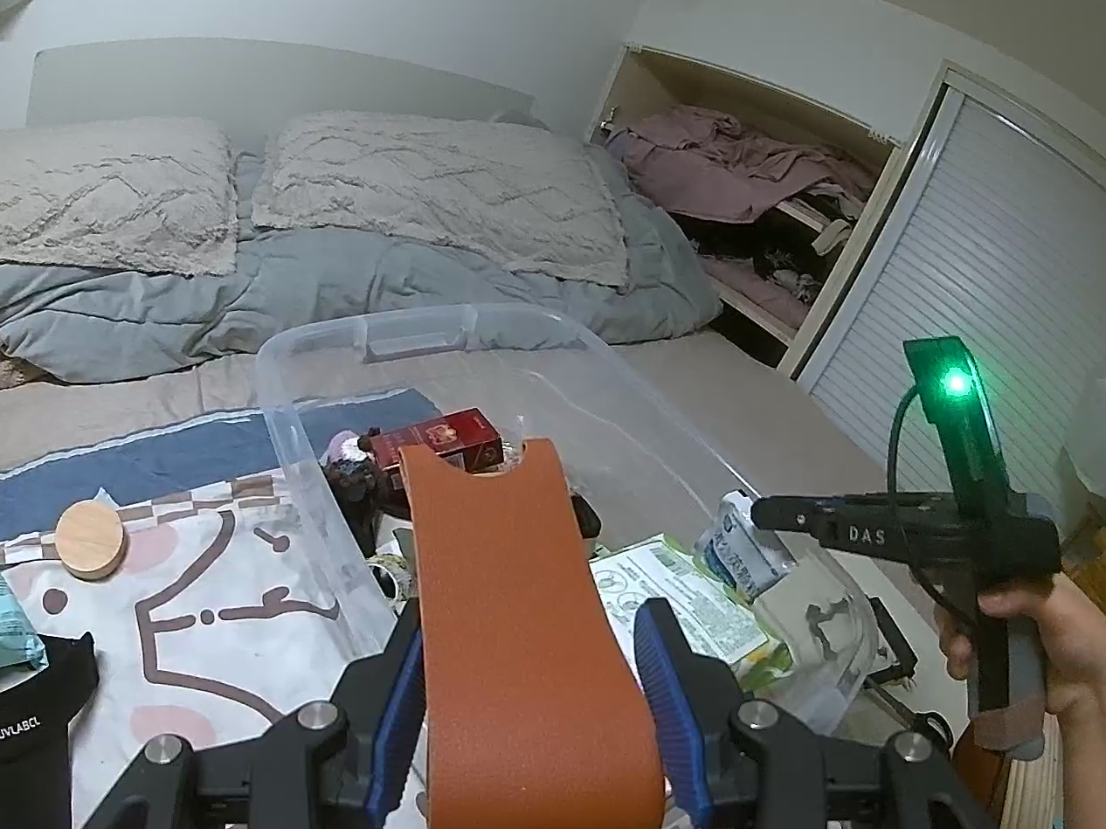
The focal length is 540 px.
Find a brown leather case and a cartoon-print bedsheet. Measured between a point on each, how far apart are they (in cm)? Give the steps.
Brown leather case: at (544, 755), depth: about 8.5 cm
Cartoon-print bedsheet: at (214, 625), depth: about 35.0 cm
Offset across the image: about 25.5 cm
Depth offset = 35.0 - 8.5 = 26.5 cm
Total distance = sqrt(offset across the image^2 + depth offset^2) = sqrt(25.5^2 + 26.5^2) = 36.8 cm
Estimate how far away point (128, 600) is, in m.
0.33
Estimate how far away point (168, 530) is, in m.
0.38
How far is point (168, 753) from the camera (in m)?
0.06
